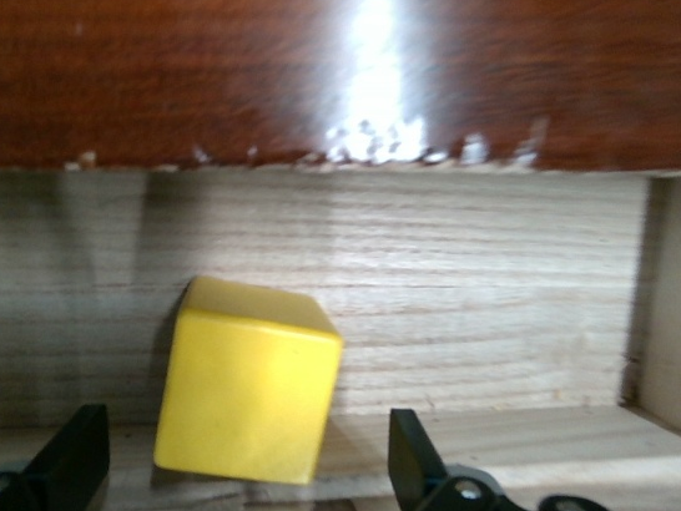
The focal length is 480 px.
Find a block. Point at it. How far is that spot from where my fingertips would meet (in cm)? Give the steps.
Where the fingertips would meet: pixel (253, 420), depth: about 16.4 cm
Block: pixel (255, 352), depth: about 14.1 cm
Forward = object depth - fingertip depth = 14.1 - 16.4 = -2.3 cm
Right of the fingertips: about 0.2 cm
Down from the fingertips: about -2.8 cm
Total distance = sqrt(forward^2 + right^2 + down^2) = sqrt((-2.3)^2 + 0.2^2 + (-2.8)^2) = 3.6 cm
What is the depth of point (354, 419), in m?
0.196
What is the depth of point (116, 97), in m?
0.093
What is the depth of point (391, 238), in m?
0.191
